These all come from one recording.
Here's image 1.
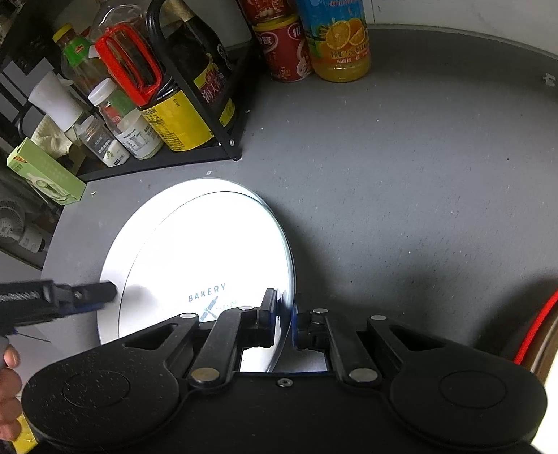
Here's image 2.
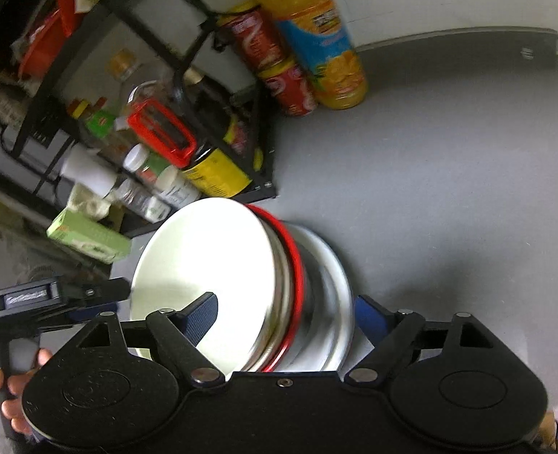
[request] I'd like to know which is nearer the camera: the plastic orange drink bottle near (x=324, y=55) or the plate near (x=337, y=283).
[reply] The plate
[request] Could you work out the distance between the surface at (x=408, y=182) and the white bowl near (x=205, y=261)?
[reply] 21.8 centimetres
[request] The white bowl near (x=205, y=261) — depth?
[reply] 19.3 centimetres
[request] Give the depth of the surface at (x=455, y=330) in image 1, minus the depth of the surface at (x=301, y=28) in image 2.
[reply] -8.2 centimetres
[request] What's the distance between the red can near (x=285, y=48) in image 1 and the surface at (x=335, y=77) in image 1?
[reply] 7.3 centimetres
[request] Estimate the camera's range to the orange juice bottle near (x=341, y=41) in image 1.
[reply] 23.9 centimetres
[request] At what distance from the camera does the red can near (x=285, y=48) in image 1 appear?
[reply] 27.8 centimetres
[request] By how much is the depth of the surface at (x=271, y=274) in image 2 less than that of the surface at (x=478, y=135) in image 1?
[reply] 5.8 centimetres
